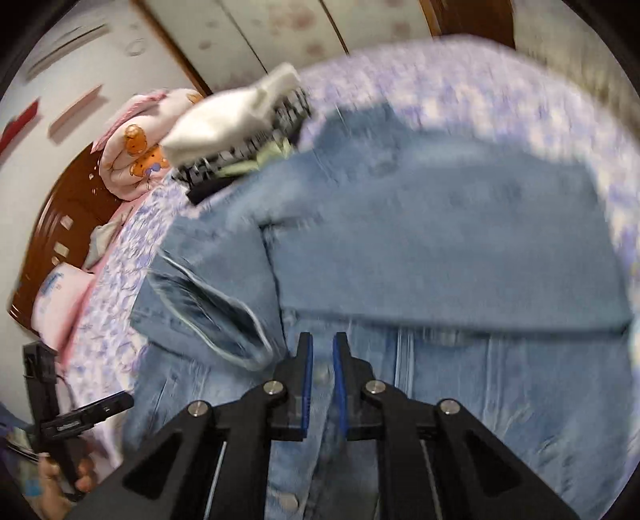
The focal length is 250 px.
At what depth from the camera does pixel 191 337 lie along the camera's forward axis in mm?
254

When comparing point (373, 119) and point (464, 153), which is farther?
point (373, 119)

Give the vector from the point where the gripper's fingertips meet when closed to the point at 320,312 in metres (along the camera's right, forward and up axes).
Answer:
(-0.001, 0.079, 0.005)

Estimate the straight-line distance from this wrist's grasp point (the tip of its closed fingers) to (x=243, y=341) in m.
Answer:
0.10

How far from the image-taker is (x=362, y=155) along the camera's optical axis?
1.007ft

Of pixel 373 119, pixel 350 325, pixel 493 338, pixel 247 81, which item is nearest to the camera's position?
pixel 493 338

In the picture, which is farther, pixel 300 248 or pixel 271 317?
pixel 300 248

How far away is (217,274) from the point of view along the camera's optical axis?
0.24m

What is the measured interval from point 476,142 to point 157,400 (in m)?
0.53

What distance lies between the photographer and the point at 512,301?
0.480 ft

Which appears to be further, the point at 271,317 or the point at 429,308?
the point at 271,317

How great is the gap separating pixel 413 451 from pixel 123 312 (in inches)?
22.26

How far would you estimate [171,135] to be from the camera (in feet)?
1.27

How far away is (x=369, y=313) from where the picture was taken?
18.9 centimetres

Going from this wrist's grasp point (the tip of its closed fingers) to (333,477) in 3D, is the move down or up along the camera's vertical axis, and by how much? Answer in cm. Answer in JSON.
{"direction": "down", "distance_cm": 10.6}

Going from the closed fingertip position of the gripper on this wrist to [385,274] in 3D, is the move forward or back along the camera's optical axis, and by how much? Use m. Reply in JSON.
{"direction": "forward", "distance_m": 0.074}

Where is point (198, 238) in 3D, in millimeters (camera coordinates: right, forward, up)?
(-159, 290, 48)

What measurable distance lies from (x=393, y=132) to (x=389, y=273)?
8.68 inches

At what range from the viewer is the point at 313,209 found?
0.897 ft

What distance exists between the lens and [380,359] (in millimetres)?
173

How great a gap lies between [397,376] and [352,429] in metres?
0.11

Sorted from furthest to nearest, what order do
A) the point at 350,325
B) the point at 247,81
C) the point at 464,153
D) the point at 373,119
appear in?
the point at 247,81 → the point at 373,119 → the point at 464,153 → the point at 350,325

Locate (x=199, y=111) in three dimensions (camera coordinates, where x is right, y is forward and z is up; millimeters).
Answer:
(-276, 416, 375)

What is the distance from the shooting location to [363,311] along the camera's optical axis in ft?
0.63

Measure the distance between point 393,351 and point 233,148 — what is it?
42.4 cm

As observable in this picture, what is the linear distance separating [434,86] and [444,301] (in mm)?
496

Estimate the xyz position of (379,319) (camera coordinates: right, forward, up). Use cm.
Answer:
(4.6, 18.4, -3.4)
